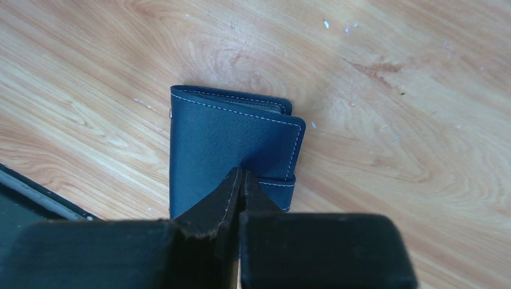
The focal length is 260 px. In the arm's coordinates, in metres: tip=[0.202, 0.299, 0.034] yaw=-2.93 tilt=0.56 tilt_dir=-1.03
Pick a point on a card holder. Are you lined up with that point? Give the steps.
Card holder: pixel (237, 129)
Spot straight below the gripper: (250, 160)
Gap right in the image ≈ -0.002 m
Gap up in the image ≈ 0.027 m
Image right, in the arm's axes = (cos(yaw), sin(yaw)) = (cos(-2.93), sin(-2.93)) = (-0.978, -0.210)
Image up, in the arm's axes = (-sin(yaw), cos(yaw)) = (0.210, -0.978)
Move = gap right · image right + gap up · image up = -0.002 · (-0.978, -0.210) + 0.027 · (0.210, -0.978) = (0.008, -0.026) m
Goal = tip + move = (0.202, 0.299) + (0.008, -0.026) = (0.210, 0.273) m
Length of the move = √(0.008² + (-0.026)²) = 0.027 m
Lined up (within 0.02 m)? 0.027 ≥ 0.02, so no
